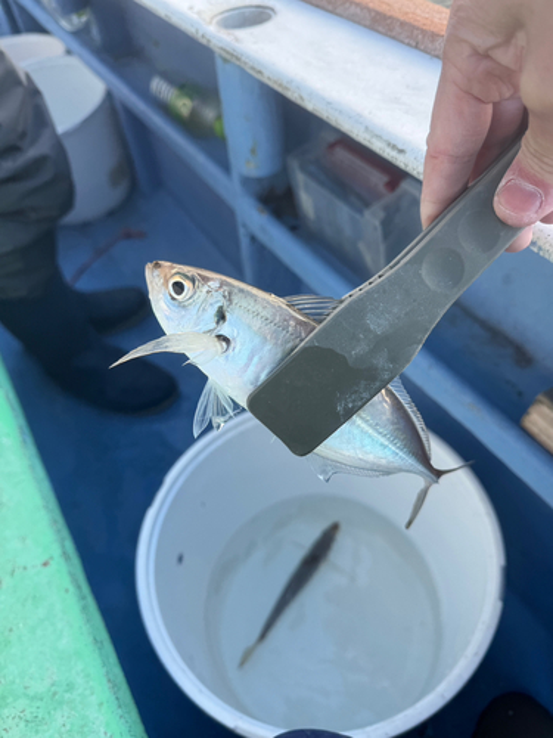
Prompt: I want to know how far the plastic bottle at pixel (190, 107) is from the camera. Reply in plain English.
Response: Looking through the camera, the plastic bottle at pixel (190, 107) is about 1.202 metres away.

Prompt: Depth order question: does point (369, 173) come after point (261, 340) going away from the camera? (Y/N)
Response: Y.

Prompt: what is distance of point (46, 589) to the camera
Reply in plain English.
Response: The range from the camera to point (46, 589) is 0.616 metres.

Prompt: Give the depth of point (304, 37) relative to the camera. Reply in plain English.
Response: The depth at point (304, 37) is 0.816 metres.

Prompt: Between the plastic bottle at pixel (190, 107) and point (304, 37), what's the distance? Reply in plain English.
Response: The distance of the plastic bottle at pixel (190, 107) from point (304, 37) is about 0.437 metres.

